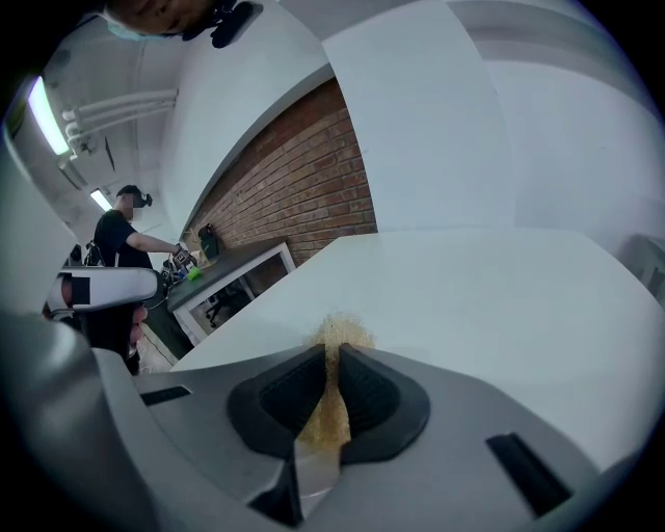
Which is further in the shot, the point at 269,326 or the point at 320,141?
the point at 320,141

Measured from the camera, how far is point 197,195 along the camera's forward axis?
49.62 inches

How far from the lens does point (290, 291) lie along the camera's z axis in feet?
1.030

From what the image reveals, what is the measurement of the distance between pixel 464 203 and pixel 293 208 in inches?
32.59

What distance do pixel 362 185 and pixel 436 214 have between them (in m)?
0.361

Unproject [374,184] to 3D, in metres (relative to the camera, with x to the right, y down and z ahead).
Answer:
(0.125, -0.250, 0.432)

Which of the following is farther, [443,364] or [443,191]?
[443,191]

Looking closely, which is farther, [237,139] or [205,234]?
[205,234]

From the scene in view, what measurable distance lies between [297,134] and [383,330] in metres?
0.894

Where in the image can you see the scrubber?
(336,349)

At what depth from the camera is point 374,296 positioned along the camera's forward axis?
0.764 ft

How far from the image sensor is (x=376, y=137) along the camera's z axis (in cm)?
35.7

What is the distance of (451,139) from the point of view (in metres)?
0.265

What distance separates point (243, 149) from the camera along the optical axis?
0.791 metres

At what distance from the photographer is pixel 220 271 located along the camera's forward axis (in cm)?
74.6

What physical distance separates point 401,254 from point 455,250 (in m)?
0.114

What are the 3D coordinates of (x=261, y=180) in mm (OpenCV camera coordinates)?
(-470, -571, 900)

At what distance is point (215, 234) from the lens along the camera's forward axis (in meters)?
1.763
